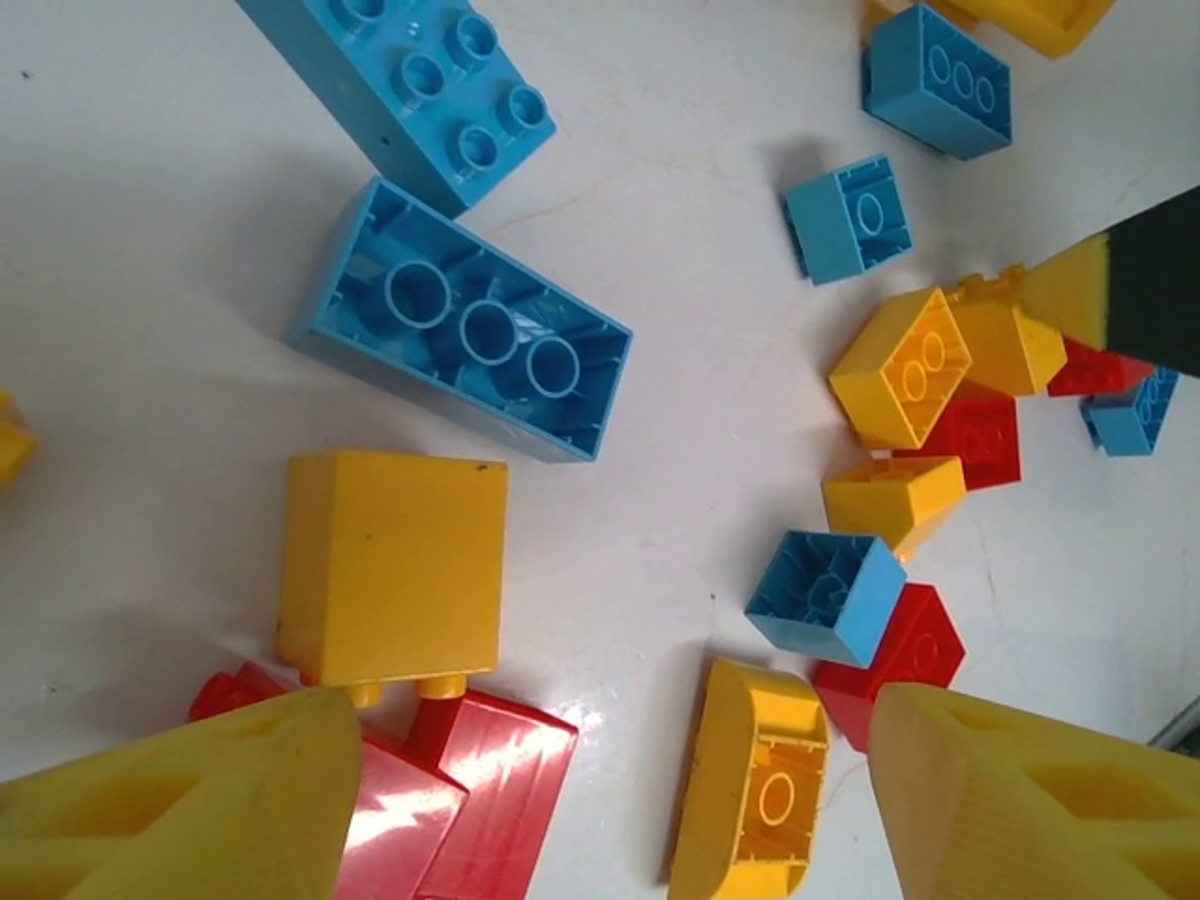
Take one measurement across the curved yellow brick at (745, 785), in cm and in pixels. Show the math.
Real size ≈ 3.7 cm
Opposite edges: (687, 776), (820, 798)
Size in the image = √((820 - 687)² + (798 - 776)²) = 135 px
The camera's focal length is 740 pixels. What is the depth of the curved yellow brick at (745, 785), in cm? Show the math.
Distance from the camera = focal length · real size / size in the image = 740 · 3.7 / 135 = 20.3 cm
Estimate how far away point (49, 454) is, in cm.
12.1
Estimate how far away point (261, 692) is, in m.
0.125
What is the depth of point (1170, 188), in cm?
45.8
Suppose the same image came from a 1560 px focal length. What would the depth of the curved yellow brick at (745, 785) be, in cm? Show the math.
Distance from the camera = focal length · real size / size in the image = 1560 · 3.7 / 135 = 42.8 cm
